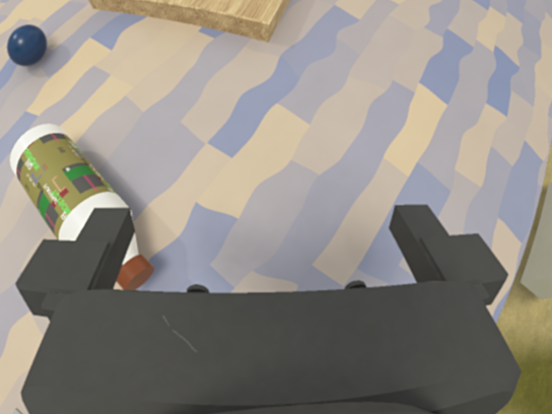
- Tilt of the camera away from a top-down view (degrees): 17°
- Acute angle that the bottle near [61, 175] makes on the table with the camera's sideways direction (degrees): 42°
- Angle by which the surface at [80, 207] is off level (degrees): 11°
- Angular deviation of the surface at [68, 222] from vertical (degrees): 73°
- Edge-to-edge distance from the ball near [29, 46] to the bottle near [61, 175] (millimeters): 143 millimeters
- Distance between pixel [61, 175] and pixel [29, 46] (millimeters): 216 millimeters
